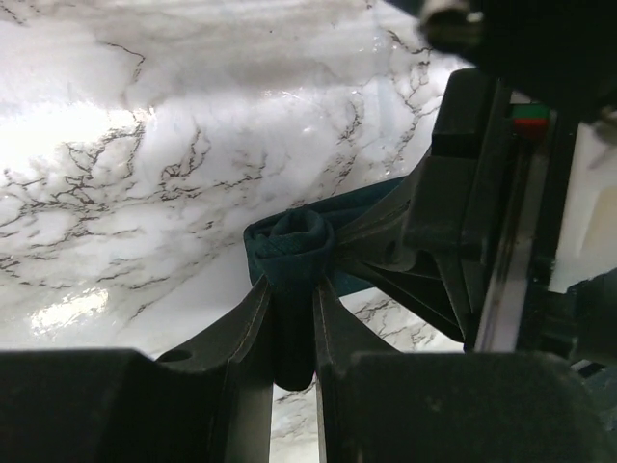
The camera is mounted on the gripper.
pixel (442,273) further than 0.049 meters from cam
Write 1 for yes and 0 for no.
1
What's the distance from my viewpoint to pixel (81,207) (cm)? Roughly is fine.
Close to 16 centimeters.
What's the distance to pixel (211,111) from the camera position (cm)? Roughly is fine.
Roughly 17 centimeters from the viewpoint.
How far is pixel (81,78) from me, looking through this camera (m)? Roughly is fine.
Pixel (81,78) sits about 0.15 meters away.
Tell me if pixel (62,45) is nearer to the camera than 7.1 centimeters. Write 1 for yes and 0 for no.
0
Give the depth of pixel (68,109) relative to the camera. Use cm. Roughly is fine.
Close to 15 centimeters.
